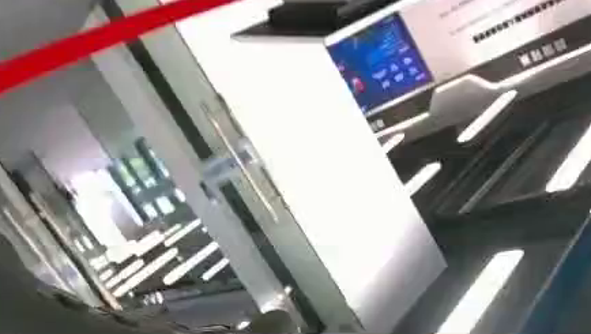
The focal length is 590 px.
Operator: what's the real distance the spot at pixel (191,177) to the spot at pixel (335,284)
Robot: 120 centimeters
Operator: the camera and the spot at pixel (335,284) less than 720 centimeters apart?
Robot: Yes
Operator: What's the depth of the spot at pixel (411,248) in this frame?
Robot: 382 centimeters
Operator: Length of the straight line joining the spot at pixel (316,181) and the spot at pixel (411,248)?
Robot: 83 centimeters
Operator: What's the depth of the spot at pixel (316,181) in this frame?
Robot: 353 centimeters
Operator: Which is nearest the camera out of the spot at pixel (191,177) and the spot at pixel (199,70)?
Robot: The spot at pixel (199,70)
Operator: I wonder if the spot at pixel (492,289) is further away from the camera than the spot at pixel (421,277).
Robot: No
